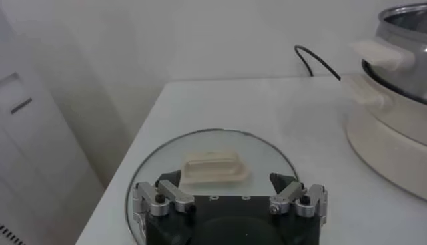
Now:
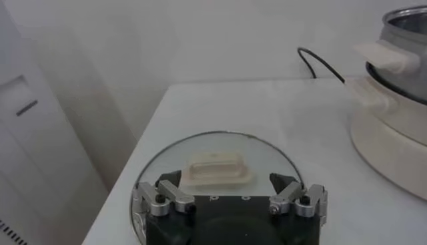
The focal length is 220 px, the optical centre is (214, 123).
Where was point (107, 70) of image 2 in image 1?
[103, 68]
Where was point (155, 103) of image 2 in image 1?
[152, 101]
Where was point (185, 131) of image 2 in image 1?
[181, 129]
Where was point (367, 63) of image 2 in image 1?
[363, 61]
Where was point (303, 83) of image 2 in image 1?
[300, 81]
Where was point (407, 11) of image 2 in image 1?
[403, 9]
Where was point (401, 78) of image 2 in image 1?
[397, 75]
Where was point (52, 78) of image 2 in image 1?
[47, 75]
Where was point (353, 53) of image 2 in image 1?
[350, 51]
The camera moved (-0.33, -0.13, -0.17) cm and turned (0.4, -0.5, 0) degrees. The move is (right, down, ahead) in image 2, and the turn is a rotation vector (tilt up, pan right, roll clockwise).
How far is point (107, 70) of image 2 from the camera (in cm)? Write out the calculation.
Match in image 1: (103, 68)
Lens distortion: small
With the camera's turn undone = (103, 68) rotated by (-0.4, 0.5, 0) degrees = (106, 70)
Shift in x = 106 - 107 = -1 px, too small to triangulate
Depth by eye ≈ 68.2 cm
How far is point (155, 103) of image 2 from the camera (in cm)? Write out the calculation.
Match in image 1: (152, 101)
Lens distortion: small
With the camera's turn undone = (152, 101) rotated by (-0.4, 0.5, 0) degrees = (154, 103)
Shift in x = 154 - 155 = -1 px, too small to triangulate
Depth by eye ≈ 74.4 cm
